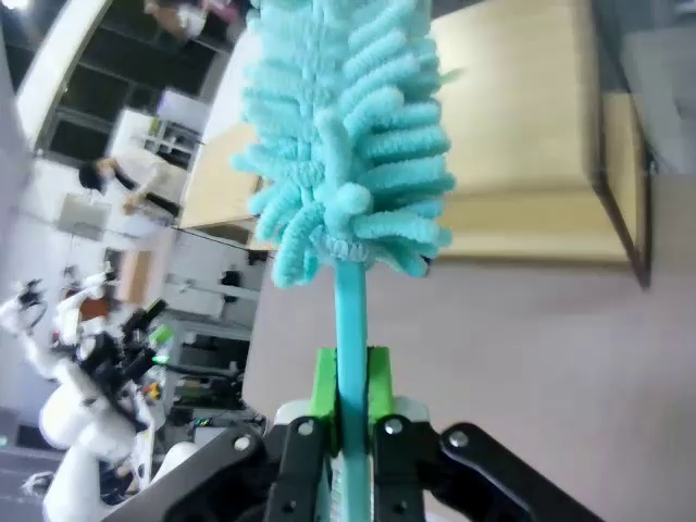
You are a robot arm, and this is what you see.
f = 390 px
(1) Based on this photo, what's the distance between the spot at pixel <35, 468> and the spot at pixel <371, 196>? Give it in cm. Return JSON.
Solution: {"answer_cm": 599.2}
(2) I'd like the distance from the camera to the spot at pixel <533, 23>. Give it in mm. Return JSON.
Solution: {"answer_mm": 247}
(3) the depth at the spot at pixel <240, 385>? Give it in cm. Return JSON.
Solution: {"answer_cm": 265.0}
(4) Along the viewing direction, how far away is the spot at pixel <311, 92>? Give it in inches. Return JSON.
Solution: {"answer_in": 4.2}
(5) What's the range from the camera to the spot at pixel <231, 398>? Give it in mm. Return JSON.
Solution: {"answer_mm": 2656}
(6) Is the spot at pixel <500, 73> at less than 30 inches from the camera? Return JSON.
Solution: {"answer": true}
